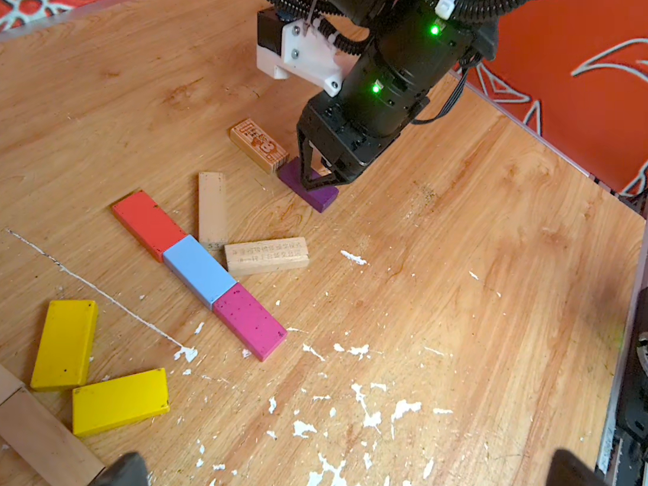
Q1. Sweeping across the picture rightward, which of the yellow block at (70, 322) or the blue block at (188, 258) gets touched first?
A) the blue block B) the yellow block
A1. B) the yellow block

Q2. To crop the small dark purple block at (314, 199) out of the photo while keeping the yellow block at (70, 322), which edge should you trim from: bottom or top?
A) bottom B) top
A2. B) top

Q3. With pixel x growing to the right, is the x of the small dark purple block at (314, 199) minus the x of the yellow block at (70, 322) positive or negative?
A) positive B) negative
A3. A) positive

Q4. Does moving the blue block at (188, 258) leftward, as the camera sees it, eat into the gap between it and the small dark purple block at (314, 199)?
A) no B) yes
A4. A) no

